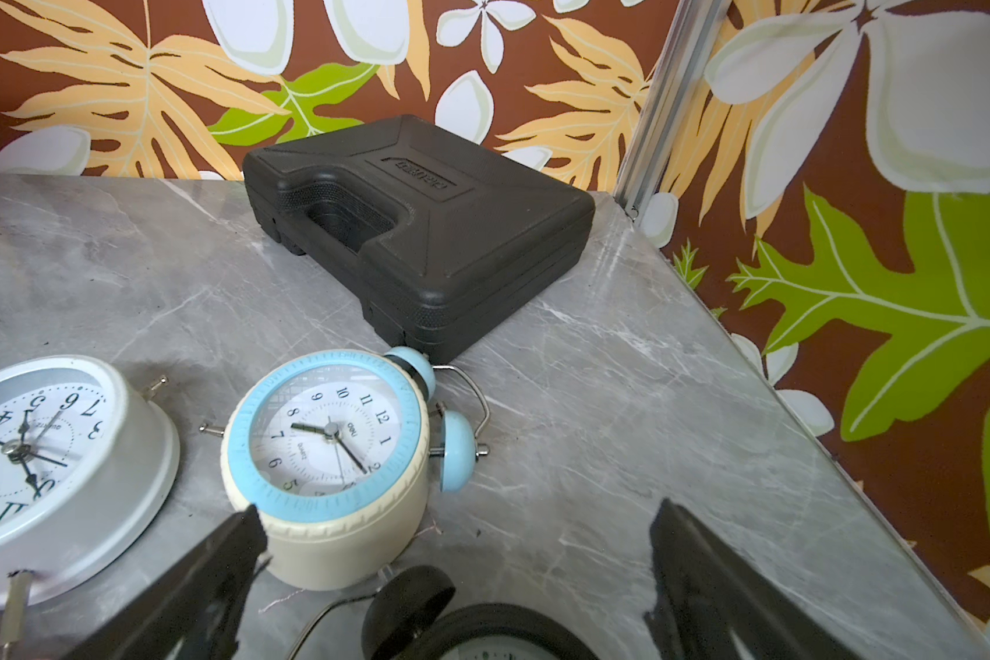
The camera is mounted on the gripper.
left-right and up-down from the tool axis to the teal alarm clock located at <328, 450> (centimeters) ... 5 to the left / 4 down
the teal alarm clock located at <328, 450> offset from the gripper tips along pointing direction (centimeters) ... 6
